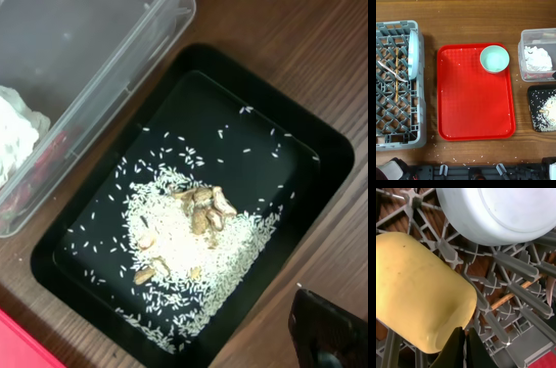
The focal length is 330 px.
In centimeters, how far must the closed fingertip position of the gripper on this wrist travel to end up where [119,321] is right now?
25.4

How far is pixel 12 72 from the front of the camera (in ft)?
1.063

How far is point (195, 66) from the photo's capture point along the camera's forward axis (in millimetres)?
338

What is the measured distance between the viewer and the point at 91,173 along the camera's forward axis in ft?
1.020

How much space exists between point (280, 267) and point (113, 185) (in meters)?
0.174

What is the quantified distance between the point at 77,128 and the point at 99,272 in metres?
0.145

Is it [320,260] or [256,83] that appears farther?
[320,260]

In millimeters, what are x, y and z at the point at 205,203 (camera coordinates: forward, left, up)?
(332, -20, -19)

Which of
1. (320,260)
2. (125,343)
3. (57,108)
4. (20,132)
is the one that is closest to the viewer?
(20,132)

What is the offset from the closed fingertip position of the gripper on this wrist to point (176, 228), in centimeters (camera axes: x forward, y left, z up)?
(23.7, -0.7, -0.9)

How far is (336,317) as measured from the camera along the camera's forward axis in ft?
0.267

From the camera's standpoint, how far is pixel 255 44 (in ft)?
1.166

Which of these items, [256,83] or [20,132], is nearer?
[20,132]

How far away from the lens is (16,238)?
31.9 centimetres

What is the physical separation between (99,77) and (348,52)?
0.874 ft

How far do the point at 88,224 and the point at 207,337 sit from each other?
0.159 metres

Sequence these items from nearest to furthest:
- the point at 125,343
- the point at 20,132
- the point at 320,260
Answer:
the point at 20,132 → the point at 125,343 → the point at 320,260

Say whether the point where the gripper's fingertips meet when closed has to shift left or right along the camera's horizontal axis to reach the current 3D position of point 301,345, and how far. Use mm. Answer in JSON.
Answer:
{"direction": "right", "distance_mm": 47}

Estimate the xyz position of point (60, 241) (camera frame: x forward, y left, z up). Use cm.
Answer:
(32.2, 12.5, -5.9)

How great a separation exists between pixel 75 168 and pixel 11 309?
0.159 meters

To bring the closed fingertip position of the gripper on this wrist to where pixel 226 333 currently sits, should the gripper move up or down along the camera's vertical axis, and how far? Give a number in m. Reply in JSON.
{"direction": "down", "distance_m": 0.102}

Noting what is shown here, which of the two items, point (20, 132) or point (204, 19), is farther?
point (204, 19)

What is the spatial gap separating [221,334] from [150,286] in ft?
0.255

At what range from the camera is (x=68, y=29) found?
1.092 feet

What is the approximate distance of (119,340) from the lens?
30.3 centimetres

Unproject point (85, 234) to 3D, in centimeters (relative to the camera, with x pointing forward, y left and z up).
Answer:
(32.4, 10.0, -5.1)

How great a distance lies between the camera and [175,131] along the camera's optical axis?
0.339 metres
